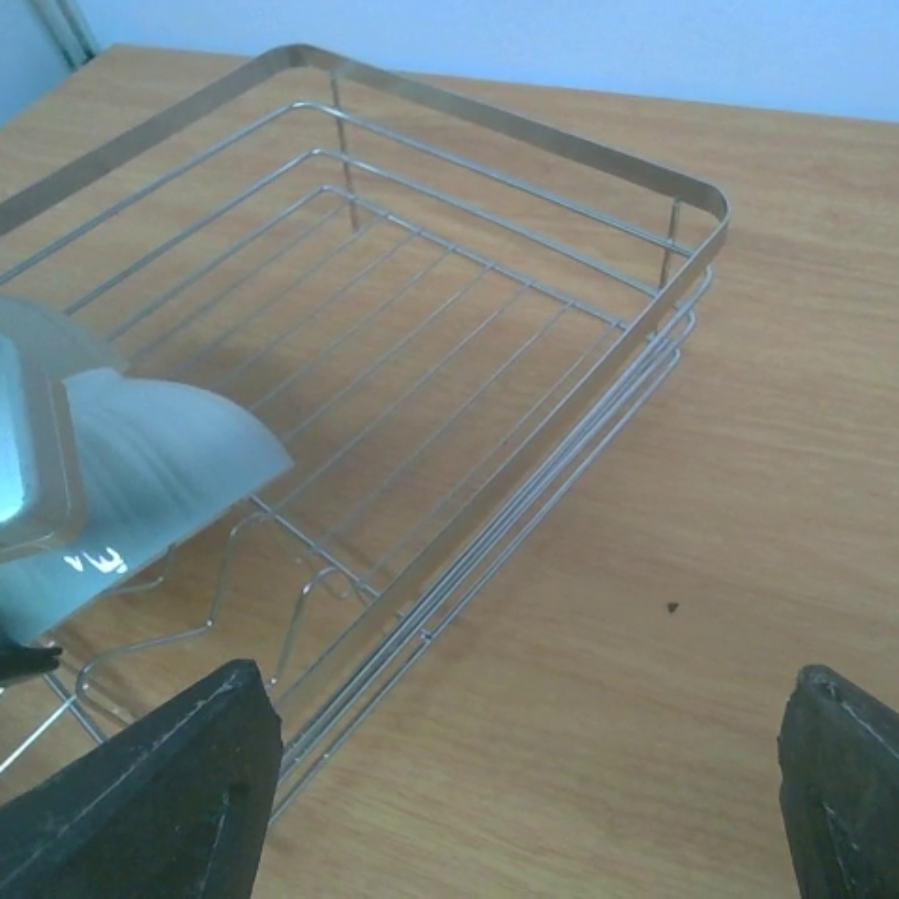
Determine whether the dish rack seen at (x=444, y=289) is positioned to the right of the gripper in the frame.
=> no
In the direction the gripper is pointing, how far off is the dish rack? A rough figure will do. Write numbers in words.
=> three hundred eighty-four millimetres
